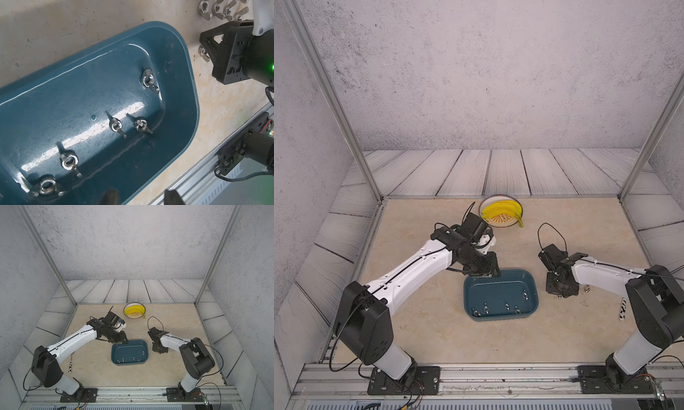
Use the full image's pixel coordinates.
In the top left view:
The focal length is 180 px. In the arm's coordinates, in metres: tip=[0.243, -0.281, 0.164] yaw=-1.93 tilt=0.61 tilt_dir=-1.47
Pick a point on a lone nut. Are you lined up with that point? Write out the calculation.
Lone nut: at (148, 80)
Going straight down, the gripper lands at: (71, 113)
Error right in the image ≈ 0.108 m
Error up in the image ≈ 0.030 m
Image right, in the arm's axes = (cos(yaw), sin(yaw)) = (cos(-1.93), sin(-1.93)) = (-0.352, -0.936)
Image up, in the arm's axes = (-sin(yaw), cos(yaw)) = (0.936, -0.352)
Move = error right * image right + error up * image up = 0.108 * (-0.352, -0.936) + 0.030 * (0.936, -0.352) = (-0.010, -0.112) m
New position = tip + move = (0.243, -0.281) + (-0.010, -0.112) = (0.233, -0.393) m
Distance to move = sqrt((-0.010)^2 + (-0.112)^2) = 0.112 m
Lined up (within 0.02 m)? 0.112 >= 0.02, so no
